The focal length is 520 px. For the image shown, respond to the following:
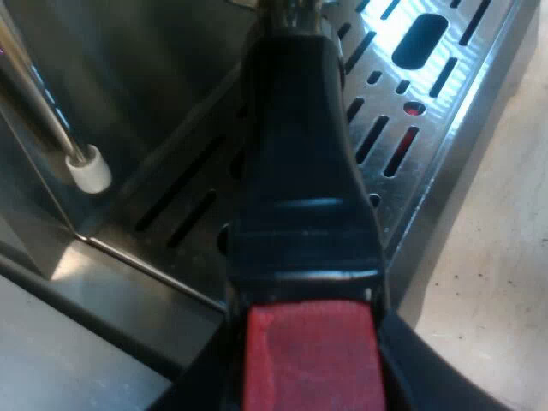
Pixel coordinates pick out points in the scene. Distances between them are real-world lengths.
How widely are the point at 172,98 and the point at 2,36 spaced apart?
97 millimetres

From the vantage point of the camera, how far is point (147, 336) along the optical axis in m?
0.197

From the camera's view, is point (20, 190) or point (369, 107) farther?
point (369, 107)

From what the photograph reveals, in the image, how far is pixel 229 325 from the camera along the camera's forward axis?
0.331 feet

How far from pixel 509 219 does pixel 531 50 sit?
0.424 feet

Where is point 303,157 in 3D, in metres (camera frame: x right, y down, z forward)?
(0.004, -0.012, 0.103)

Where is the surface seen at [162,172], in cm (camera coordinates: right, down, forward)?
(-5.4, -2.1, 23.7)

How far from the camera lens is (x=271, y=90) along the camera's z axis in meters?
0.117

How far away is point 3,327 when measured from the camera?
0.199m

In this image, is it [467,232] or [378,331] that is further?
[467,232]

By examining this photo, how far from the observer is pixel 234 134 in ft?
0.825

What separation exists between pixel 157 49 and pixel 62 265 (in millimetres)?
97

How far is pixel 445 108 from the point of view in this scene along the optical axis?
264 millimetres

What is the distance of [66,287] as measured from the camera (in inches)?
8.23

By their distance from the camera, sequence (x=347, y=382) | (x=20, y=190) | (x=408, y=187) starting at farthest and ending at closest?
(x=408, y=187) > (x=20, y=190) > (x=347, y=382)

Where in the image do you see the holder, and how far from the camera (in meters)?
(295, 154), 0.104 meters

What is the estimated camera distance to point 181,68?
23.5 cm

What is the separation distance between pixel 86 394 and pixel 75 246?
62 mm
